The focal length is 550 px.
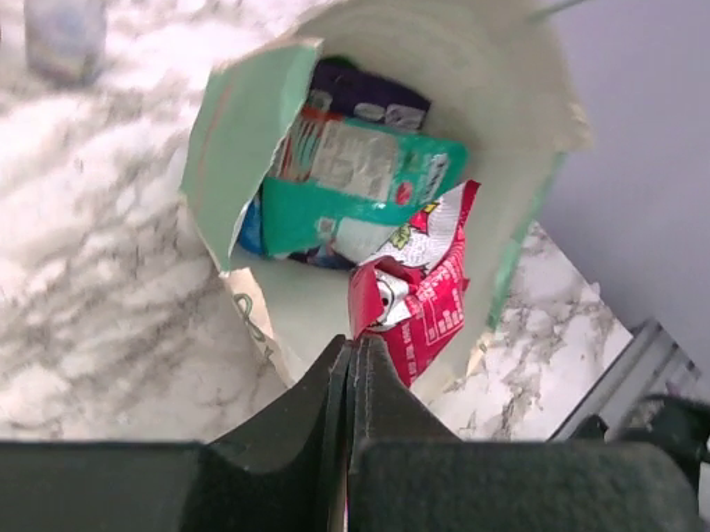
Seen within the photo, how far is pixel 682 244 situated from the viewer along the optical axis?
619mm

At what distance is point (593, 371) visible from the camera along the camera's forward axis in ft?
1.910

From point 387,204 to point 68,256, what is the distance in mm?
235

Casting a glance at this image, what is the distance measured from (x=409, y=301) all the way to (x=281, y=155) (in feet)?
0.916

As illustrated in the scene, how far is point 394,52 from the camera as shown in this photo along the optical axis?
36.0 cm

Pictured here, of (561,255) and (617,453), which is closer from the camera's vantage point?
(617,453)

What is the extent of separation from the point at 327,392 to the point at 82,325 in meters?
0.335

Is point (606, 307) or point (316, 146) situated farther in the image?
point (606, 307)

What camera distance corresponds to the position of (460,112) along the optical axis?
1.251 ft

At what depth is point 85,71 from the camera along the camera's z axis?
1.561ft

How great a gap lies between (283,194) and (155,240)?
11.0 centimetres

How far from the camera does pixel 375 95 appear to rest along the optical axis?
1.298ft

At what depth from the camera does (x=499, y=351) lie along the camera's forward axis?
0.536m

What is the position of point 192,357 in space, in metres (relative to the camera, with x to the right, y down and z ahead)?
(-0.118, 0.067, 0.401)

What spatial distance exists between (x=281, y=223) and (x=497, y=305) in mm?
182

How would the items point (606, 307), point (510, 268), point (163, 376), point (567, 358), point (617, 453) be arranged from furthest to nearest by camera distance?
point (606, 307) > point (567, 358) > point (163, 376) > point (510, 268) > point (617, 453)

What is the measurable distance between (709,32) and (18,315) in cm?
65.9

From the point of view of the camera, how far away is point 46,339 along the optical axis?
366 millimetres

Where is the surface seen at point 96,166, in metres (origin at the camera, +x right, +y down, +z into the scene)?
(-0.209, -0.080, 0.452)

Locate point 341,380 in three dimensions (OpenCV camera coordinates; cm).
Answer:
(-0.3, 2.2, 10.6)

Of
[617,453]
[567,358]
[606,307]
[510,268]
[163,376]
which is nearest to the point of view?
[617,453]

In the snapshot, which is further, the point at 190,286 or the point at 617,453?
the point at 190,286

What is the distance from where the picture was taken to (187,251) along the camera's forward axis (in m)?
0.446
